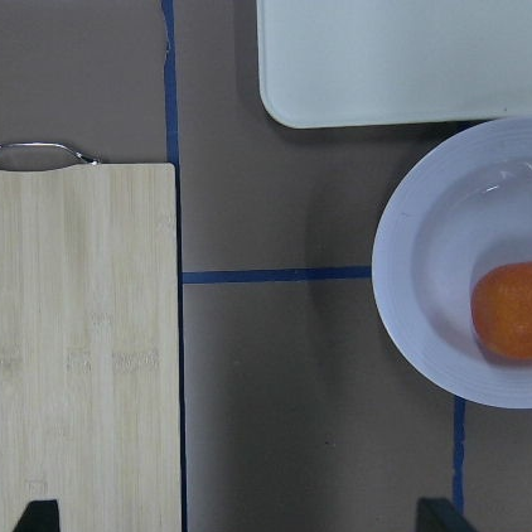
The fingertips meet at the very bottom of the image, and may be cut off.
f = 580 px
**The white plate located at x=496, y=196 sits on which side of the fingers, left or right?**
right

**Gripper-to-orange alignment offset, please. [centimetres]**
right by 24.4, up by 2.7

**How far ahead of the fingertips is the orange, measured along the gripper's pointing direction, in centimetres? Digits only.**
28.3

